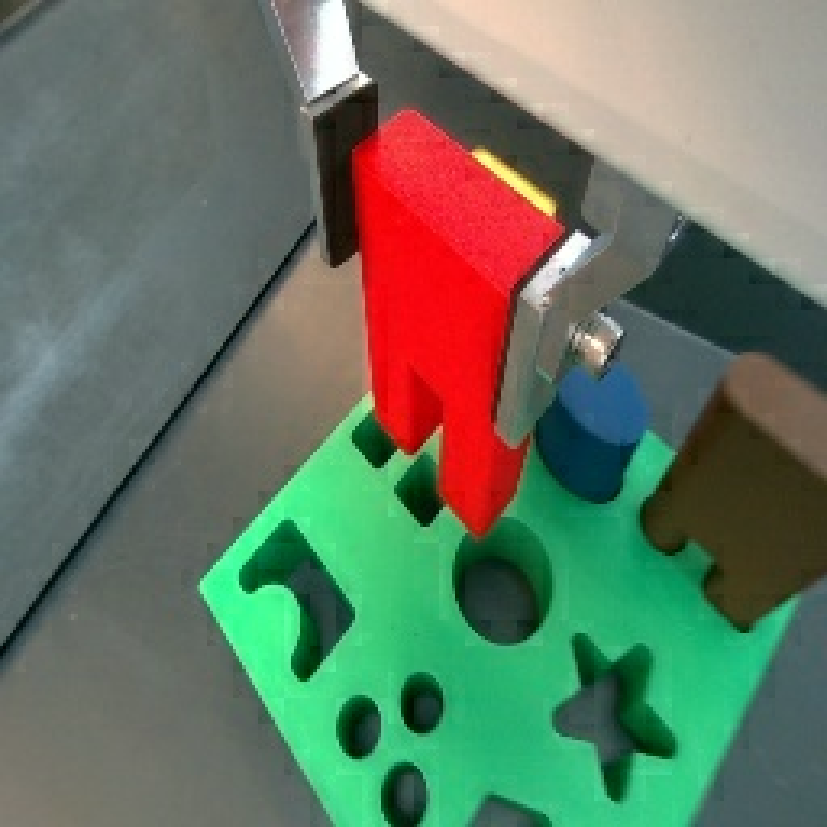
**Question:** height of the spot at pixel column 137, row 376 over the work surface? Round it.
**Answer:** It's 0.03 m up.

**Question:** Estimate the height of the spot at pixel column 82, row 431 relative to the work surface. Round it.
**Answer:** Its height is 0.03 m.

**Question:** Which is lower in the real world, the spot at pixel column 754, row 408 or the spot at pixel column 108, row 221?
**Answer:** The spot at pixel column 108, row 221 is lower.

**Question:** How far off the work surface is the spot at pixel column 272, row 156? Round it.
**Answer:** Its height is 0.04 m.

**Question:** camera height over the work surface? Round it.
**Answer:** It's 0.31 m up.

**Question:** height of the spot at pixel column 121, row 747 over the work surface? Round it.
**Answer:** Its height is 0.00 m.

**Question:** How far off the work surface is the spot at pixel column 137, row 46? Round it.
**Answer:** Its height is 0.11 m.

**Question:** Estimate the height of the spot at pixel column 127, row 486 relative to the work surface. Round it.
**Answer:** It's 0.00 m up.

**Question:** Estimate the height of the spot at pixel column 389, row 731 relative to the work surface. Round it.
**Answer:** It's 0.05 m up.

